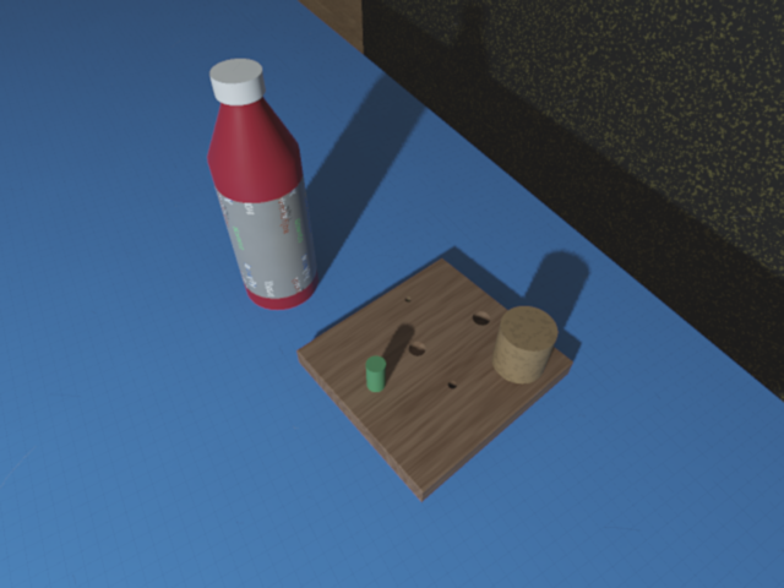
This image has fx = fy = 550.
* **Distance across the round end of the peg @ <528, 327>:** 1.5 inches
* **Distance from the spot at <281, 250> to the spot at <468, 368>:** 6.2 inches
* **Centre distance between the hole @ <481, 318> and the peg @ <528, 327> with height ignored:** 1.8 inches
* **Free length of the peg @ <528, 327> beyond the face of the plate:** 1.5 inches
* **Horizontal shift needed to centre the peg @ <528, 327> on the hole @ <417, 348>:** 2.9 inches
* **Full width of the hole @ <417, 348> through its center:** 0.5 inches
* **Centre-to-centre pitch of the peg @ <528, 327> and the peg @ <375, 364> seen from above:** 4.0 inches
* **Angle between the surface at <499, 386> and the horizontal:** 0°
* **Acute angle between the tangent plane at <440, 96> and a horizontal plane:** 90°
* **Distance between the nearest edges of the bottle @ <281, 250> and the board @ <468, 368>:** 1.8 inches
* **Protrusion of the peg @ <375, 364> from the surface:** 1.0 inches
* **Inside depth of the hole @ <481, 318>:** 0.4 inches
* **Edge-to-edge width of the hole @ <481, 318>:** 0.5 inches
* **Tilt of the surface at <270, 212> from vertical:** 0°
